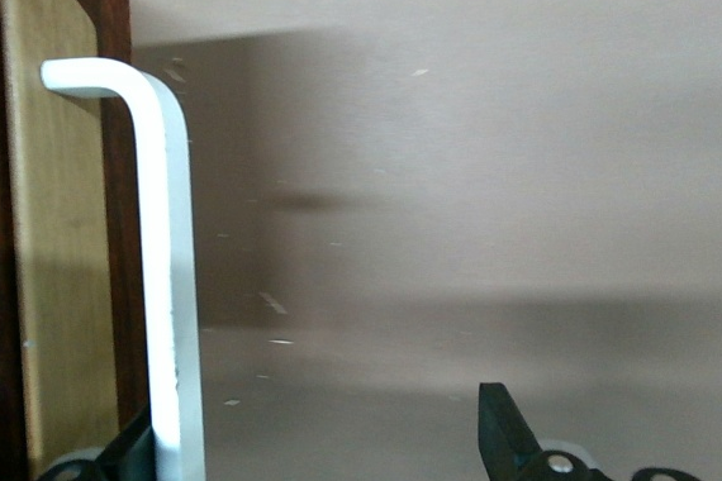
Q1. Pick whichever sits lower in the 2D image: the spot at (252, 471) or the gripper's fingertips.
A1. the spot at (252, 471)

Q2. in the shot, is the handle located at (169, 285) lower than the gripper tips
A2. no

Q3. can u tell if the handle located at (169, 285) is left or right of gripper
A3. left

